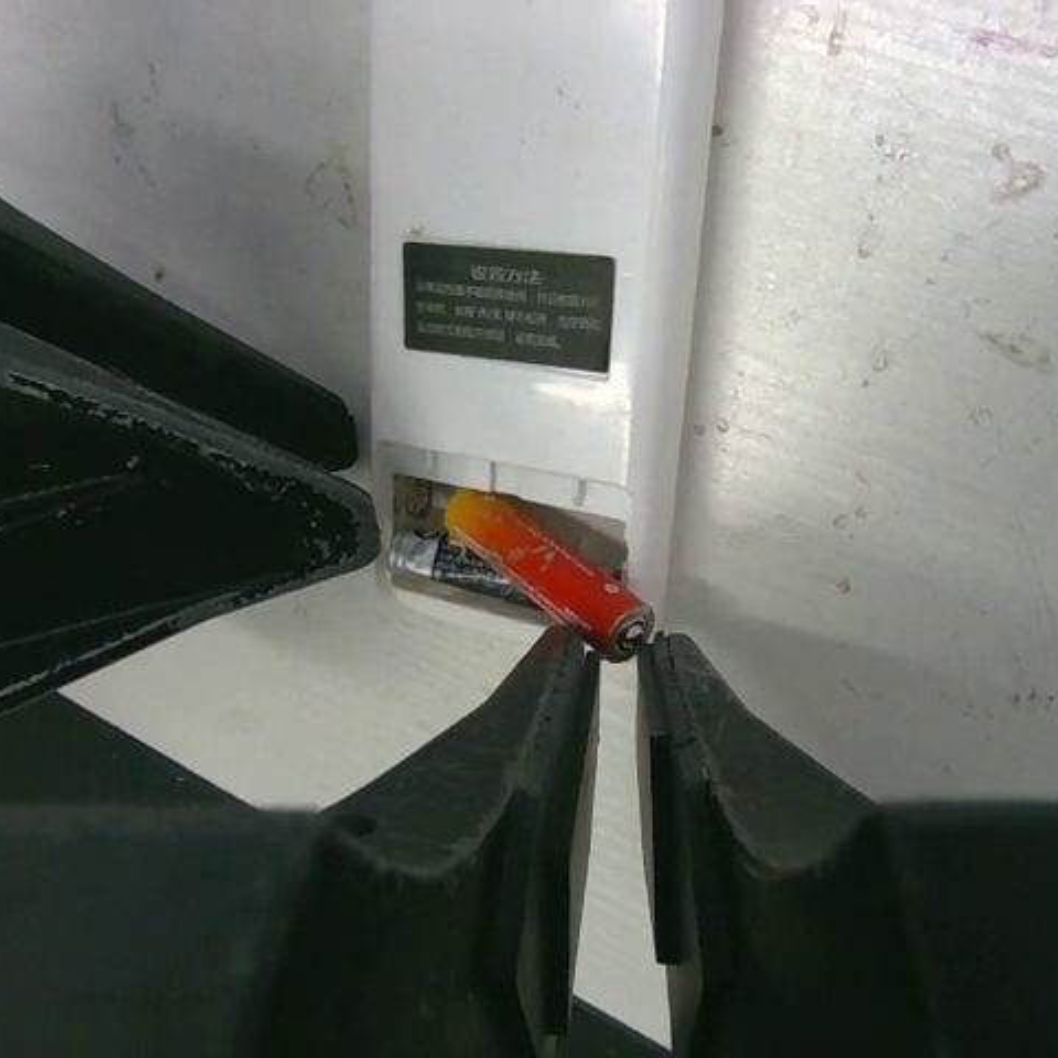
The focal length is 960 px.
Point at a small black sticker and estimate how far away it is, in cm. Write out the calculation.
Position in the image: (514, 307)
Opposite edges: (502, 359), (511, 250)
Span in pixels = √((511 - 502)² + (359 - 250)²) = 109 px
Physical span ≈ 1.7 cm
Distance = focal length · physical span / span in pixels = 960 · 1.7 / 109 = 15.0 cm
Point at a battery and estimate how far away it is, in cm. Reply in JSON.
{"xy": [574, 589], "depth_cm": 15.0}
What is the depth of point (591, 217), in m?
0.14
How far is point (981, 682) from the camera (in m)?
0.15
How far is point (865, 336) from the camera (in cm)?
14.6
